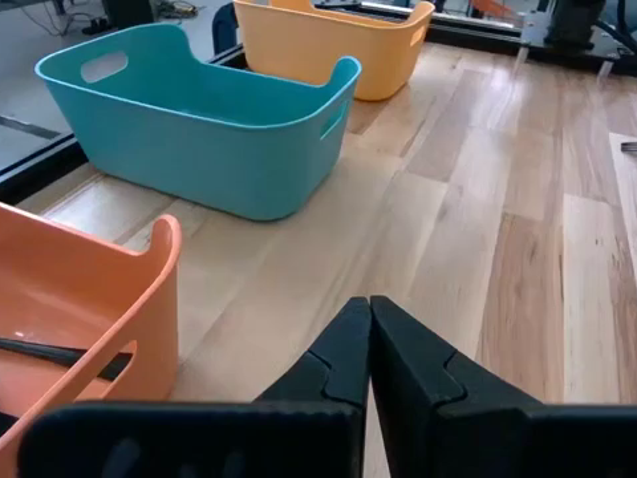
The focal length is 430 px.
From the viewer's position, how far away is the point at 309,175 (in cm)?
28.4

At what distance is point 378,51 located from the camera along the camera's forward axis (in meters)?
0.413

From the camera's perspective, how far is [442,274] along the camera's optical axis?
26.0 centimetres

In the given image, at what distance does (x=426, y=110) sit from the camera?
0.443 m

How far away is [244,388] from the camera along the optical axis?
0.199 metres

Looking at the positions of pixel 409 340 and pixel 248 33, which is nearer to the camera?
pixel 409 340

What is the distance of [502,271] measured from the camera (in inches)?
10.40

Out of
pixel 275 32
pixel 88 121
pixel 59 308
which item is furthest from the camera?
pixel 275 32

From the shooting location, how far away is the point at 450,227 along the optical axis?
295mm

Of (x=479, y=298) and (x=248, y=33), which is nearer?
(x=479, y=298)

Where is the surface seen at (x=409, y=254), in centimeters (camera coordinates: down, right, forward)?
(1.0, 5.8, 27.4)

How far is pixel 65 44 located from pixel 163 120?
365.1cm

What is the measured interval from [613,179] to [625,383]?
21.4cm

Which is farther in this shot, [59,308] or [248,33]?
[248,33]

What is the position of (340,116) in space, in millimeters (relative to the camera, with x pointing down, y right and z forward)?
(-86, 16, 301)

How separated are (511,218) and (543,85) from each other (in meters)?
0.297

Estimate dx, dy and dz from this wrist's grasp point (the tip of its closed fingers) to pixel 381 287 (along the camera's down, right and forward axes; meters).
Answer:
(0.008, 0.023, 0.142)

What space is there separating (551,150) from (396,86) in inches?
6.67

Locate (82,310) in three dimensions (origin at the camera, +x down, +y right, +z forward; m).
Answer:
(0.037, -0.121, 0.225)

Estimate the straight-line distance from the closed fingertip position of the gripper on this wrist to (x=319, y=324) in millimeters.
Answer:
124

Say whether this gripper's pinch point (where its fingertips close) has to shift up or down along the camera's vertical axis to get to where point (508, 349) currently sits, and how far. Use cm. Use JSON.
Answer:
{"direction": "down", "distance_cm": 3.8}

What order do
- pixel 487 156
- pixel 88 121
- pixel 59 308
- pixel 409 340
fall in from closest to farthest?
pixel 409 340
pixel 59 308
pixel 88 121
pixel 487 156

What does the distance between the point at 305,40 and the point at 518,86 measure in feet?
0.856

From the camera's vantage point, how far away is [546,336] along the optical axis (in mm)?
227

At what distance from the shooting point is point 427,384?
0.062 m

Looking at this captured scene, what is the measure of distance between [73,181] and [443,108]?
35.2cm

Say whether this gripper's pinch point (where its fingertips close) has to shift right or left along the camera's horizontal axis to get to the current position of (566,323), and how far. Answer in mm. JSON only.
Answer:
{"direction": "right", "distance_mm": 124}
